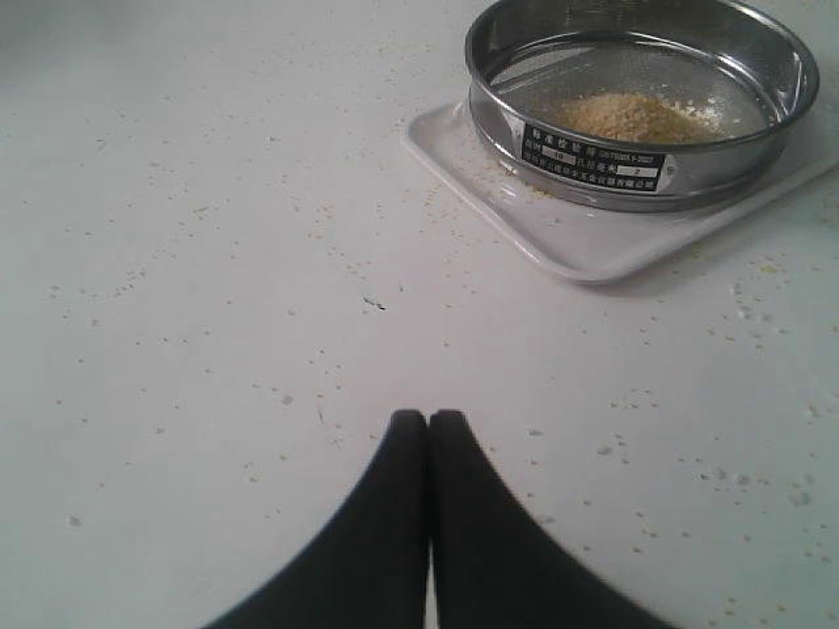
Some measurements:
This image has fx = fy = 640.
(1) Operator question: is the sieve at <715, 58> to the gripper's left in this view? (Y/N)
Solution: N
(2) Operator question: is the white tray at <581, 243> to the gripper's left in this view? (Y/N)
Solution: N
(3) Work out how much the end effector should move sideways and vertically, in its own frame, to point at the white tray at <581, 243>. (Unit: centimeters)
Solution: right by 8.6 cm, down by 2.8 cm
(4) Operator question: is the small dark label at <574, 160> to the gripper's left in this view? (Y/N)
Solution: N
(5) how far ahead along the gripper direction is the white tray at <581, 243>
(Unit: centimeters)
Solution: 23.0 cm
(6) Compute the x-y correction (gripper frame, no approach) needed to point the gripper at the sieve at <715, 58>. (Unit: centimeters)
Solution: right by 20.0 cm, up by 6.1 cm
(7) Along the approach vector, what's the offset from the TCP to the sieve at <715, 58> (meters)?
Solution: 0.366 m
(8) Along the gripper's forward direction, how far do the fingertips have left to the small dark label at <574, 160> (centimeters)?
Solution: 24.2 cm
